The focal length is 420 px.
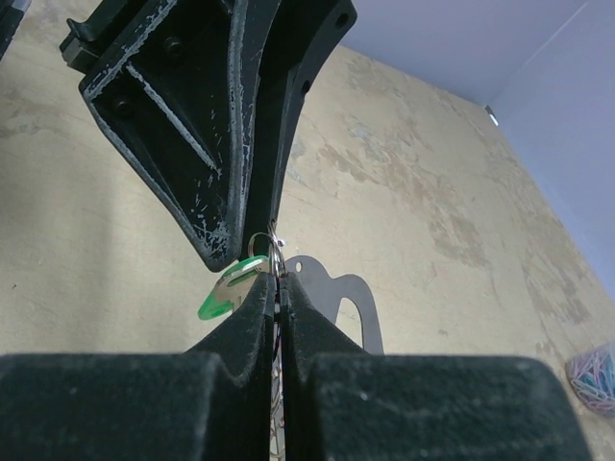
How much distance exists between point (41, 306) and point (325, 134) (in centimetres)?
32.8

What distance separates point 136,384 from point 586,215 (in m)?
0.743

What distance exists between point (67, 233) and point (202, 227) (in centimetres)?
14.7

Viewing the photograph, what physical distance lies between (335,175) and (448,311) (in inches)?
6.55

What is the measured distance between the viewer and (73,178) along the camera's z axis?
0.271 meters

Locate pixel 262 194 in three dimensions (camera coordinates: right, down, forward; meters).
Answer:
(-0.018, -0.014, 0.166)

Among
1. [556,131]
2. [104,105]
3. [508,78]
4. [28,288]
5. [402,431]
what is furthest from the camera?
[508,78]

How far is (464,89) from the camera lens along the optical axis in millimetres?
803

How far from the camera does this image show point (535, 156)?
0.730 meters

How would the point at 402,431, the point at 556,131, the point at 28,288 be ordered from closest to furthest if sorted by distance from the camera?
1. the point at 402,431
2. the point at 28,288
3. the point at 556,131

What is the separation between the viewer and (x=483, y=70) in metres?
0.777

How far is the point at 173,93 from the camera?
0.485 ft

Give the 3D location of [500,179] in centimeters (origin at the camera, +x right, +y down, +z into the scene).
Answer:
(27.7, -7.4, 62.1)

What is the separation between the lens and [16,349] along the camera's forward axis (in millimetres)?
196

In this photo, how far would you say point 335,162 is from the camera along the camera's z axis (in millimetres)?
435

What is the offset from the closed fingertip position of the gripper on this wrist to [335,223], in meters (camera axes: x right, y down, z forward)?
(0.036, -0.024, 0.227)

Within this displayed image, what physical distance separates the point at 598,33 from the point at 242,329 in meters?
0.828

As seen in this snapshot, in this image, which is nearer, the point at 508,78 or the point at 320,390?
the point at 320,390

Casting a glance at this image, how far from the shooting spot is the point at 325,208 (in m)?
0.382

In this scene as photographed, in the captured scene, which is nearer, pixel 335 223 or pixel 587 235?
pixel 335 223

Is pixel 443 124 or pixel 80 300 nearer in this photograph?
pixel 80 300

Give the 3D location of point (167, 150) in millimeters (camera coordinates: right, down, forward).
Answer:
(-52, -30, 152)

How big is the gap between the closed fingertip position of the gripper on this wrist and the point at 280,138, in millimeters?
57

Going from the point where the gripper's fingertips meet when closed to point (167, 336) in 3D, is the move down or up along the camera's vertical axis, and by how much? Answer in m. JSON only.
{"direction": "down", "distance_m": 0.044}

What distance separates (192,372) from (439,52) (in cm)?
80.1

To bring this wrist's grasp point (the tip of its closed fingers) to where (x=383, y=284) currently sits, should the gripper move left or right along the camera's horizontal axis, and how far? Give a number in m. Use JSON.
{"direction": "right", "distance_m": 0.075}

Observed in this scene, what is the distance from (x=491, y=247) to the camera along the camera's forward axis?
1.594 feet
